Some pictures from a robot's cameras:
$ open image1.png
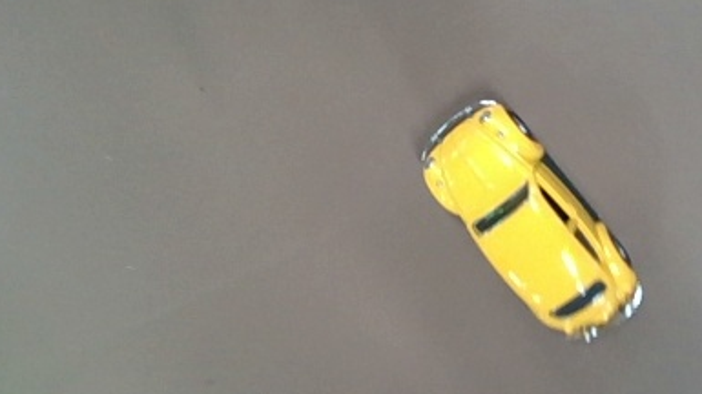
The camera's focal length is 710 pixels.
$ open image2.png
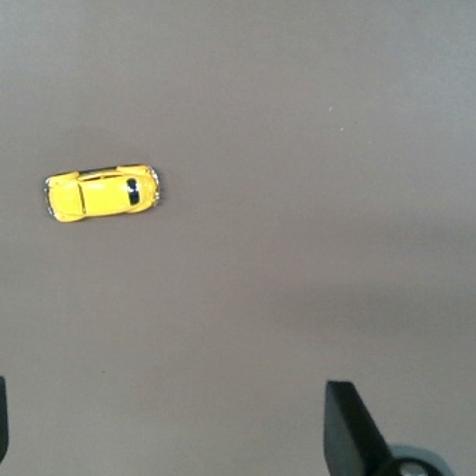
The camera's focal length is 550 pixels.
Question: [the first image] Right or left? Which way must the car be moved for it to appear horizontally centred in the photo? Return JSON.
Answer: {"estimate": "left"}

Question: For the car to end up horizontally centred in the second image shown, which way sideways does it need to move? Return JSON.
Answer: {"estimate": "right"}

